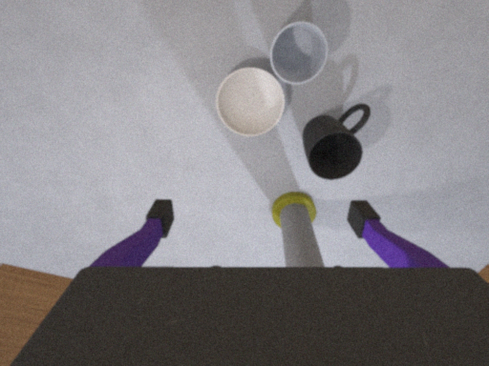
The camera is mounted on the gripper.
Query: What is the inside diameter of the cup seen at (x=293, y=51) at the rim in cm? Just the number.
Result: 7
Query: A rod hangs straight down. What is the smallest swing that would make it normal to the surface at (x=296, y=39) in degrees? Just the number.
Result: 0
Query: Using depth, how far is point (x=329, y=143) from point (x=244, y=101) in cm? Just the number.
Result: 17
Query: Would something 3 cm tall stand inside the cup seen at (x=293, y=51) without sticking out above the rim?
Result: yes
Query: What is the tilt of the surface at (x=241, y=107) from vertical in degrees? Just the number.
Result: 89
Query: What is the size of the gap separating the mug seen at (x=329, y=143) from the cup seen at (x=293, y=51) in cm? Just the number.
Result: 7
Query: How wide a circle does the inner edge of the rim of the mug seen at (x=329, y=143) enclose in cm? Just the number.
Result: 8
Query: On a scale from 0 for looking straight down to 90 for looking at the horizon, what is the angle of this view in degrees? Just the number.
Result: 31
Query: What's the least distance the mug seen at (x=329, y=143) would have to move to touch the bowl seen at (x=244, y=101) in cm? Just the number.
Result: 5
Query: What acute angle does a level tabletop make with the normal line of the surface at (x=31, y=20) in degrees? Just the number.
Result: 90
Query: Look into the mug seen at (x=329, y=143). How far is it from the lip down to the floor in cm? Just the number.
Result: 9
